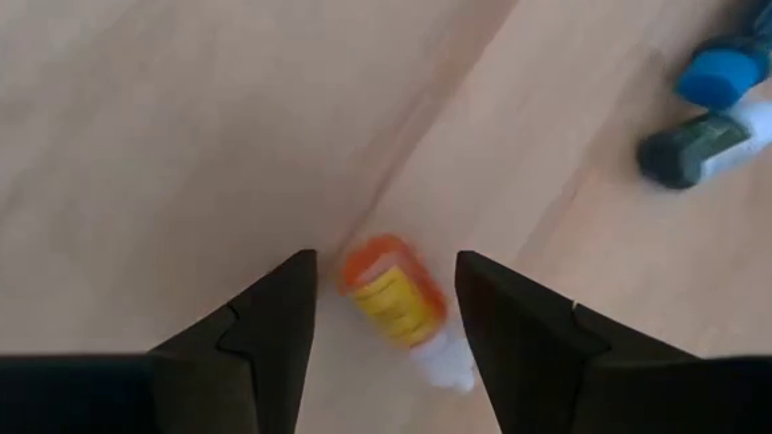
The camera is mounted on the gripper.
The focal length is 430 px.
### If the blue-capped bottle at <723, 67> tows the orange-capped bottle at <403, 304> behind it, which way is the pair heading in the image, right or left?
right

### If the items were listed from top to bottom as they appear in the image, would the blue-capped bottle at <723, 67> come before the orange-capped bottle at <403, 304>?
yes

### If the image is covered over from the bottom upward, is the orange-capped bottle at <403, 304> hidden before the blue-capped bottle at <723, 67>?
yes

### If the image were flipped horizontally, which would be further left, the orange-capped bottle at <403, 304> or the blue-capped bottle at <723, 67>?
the blue-capped bottle

